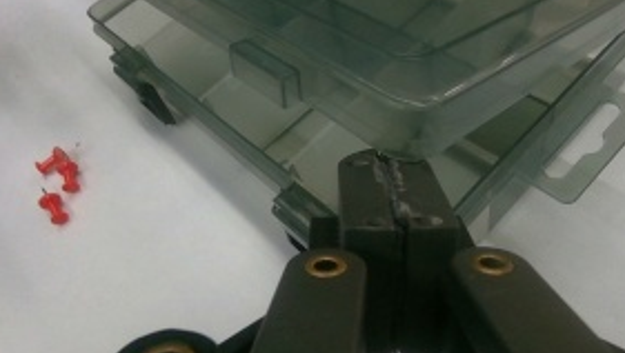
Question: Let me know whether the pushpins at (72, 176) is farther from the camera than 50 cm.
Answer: no

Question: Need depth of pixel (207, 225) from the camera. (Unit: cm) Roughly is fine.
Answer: around 20 cm

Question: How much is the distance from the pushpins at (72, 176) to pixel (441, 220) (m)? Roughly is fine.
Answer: around 0.20 m

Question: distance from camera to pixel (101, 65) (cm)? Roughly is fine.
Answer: around 28 cm

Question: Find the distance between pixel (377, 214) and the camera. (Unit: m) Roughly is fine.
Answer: around 0.08 m

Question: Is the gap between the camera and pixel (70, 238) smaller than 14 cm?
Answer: no

